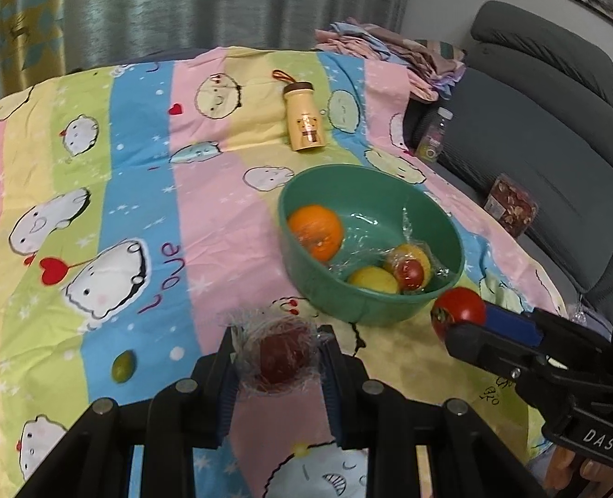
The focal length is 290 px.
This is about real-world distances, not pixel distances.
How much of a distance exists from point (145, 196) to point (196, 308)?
23.8cm

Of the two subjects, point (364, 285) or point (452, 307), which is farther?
point (364, 285)

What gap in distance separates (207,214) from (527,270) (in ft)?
1.888

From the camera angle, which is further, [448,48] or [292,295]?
[448,48]

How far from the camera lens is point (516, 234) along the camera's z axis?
536 mm

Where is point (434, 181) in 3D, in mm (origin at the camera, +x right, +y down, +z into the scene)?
(310, -163, 621)

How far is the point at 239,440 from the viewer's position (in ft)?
0.587

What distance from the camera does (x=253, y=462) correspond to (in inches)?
6.60

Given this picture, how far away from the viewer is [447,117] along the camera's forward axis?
24.66 inches

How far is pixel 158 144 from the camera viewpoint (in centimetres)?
46.3

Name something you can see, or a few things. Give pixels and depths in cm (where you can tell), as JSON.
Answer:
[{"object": "grey sofa", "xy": [560, 154]}, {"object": "green bowl", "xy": [375, 304], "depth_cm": 22.9}, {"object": "yellow bottle", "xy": [304, 117], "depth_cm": 51.0}, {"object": "small green fruit", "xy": [124, 365], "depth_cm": 19.3}]

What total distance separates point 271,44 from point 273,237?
3.047 ft

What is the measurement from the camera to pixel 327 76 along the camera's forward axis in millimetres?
578

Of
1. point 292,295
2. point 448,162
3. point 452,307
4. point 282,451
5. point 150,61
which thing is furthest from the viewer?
point 448,162

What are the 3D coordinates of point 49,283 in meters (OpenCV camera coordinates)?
(-0.306, 0.037, 0.233)

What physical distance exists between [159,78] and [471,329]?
60.1 centimetres

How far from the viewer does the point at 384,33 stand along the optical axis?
26.63 inches

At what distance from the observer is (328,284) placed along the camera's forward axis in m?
0.233
